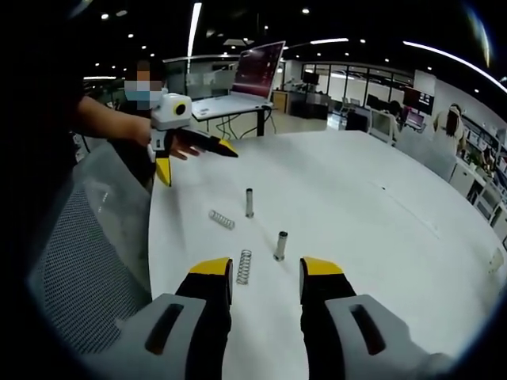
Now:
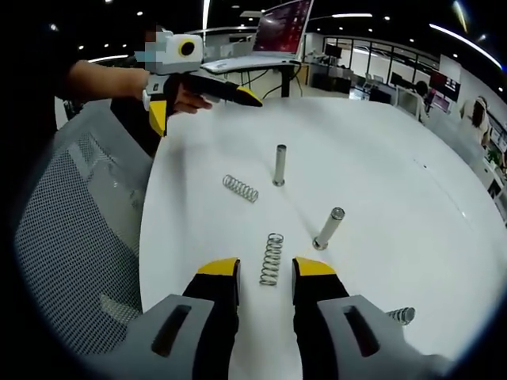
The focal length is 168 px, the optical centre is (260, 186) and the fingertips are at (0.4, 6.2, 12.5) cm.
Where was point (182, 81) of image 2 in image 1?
[176, 134]
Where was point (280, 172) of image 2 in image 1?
[249, 208]
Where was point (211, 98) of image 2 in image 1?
[198, 148]
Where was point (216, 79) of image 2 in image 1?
[203, 134]
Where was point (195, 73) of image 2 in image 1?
[186, 127]
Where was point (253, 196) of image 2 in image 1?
[231, 225]
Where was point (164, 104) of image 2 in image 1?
[167, 160]
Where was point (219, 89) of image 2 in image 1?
[204, 142]
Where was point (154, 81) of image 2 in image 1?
[156, 136]
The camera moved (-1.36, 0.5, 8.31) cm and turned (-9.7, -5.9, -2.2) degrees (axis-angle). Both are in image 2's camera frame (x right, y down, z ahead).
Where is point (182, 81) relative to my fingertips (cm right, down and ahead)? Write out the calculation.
Same point in image 1: (176, 134)
Lens distortion: too large to triangulate
Depth: about 19.3 cm
Right of the camera: about -11.5 cm
Down from the camera: about -15.5 cm
Offset = (right, down, depth) - fingertips = (-11.5, -15.5, 19.3) - (0.4, 6.2, 12.5) = (-11.9, -21.7, 6.8) cm
Between the fingers? no
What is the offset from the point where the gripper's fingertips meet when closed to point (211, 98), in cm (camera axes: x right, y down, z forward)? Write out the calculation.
Same point in image 1: (198, 148)
Lens distortion: too large to triangulate
Depth: about 23.3 cm
Right of the camera: about -7.9 cm
Down from the camera: about -14.1 cm
Offset = (right, down, depth) - fingertips = (-7.9, -14.1, 23.3) - (0.4, 6.2, 12.5) = (-8.3, -20.3, 10.8) cm
Between the fingers? no
